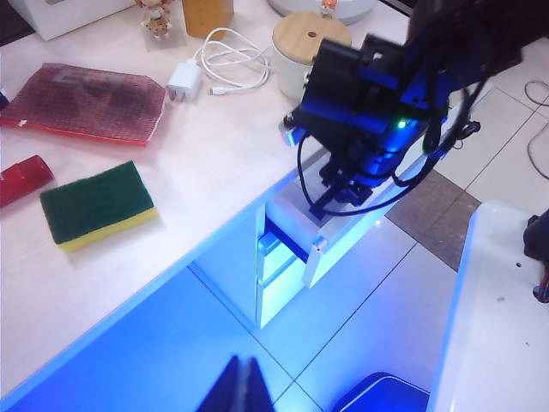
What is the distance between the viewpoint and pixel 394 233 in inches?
54.91

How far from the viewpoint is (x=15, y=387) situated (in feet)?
1.14

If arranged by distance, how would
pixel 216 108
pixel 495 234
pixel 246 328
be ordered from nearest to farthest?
pixel 495 234 → pixel 216 108 → pixel 246 328

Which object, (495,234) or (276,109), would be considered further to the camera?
(276,109)

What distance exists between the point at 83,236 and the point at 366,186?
30.1cm

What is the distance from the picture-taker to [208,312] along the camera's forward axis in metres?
1.19

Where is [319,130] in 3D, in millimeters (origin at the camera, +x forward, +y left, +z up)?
(414, -40, 82)

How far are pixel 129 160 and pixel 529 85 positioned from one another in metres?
2.11

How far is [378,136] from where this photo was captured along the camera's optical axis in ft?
1.14

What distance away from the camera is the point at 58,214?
0.41 metres

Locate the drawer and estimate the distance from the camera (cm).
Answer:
[297, 249], 62.0 cm

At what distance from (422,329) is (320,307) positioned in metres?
0.32

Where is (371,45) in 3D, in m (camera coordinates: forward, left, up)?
(0.310, -0.071, 0.128)

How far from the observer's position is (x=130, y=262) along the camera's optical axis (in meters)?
0.42

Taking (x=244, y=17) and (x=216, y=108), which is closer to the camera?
(x=216, y=108)

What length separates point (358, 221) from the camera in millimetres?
510

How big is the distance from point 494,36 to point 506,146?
66.54 inches

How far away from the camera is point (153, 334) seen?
3.762ft
